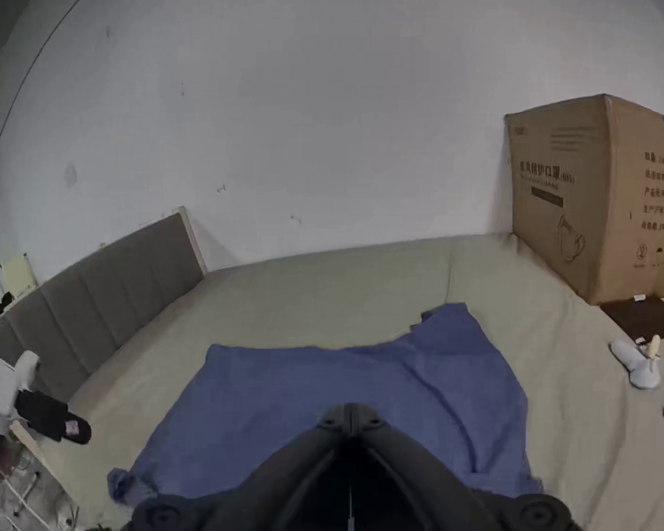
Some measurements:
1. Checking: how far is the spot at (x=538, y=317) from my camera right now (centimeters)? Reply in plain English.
Relative to the camera, the spot at (x=538, y=317) sits at a depth of 46.5 centimeters.
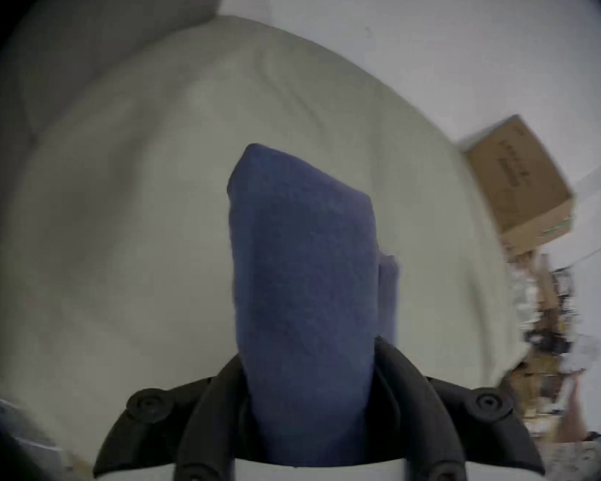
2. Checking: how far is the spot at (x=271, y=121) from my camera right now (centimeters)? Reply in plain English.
Relative to the camera, the spot at (x=271, y=121) sits at a depth of 28.6 centimeters.
